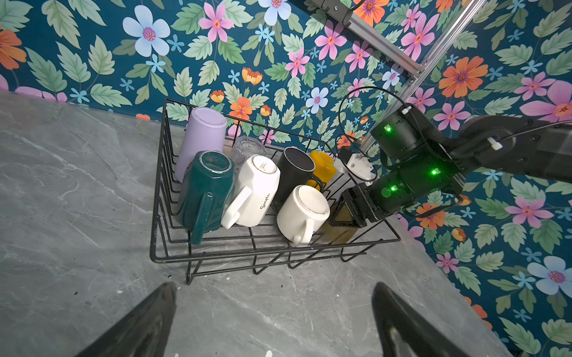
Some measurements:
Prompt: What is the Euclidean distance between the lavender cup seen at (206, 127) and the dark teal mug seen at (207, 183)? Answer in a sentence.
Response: The distance of the lavender cup seen at (206, 127) from the dark teal mug seen at (207, 183) is about 101 mm.

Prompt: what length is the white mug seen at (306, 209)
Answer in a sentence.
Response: At its longest, the white mug seen at (306, 209) measures roughly 109 mm.

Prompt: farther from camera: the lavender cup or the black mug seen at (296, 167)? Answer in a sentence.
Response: In this photo, of the lavender cup and the black mug seen at (296, 167), the more distant one is the black mug.

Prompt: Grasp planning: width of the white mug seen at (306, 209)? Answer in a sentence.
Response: The real width of the white mug seen at (306, 209) is roughly 77 mm.

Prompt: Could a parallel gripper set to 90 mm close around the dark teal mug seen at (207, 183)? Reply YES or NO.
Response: YES.

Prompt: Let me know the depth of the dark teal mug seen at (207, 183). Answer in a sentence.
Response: Looking through the camera, the dark teal mug seen at (207, 183) is about 281 mm away.

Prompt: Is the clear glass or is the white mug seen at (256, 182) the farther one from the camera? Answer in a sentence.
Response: Given the clear glass and the white mug seen at (256, 182), the farther one from the lens is the clear glass.

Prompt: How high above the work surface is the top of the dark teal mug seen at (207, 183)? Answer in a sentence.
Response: The top of the dark teal mug seen at (207, 183) is 138 mm above the work surface.

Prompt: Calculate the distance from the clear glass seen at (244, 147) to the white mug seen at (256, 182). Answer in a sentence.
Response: The estimated distance from the white mug seen at (256, 182) to the clear glass seen at (244, 147) is 106 mm.

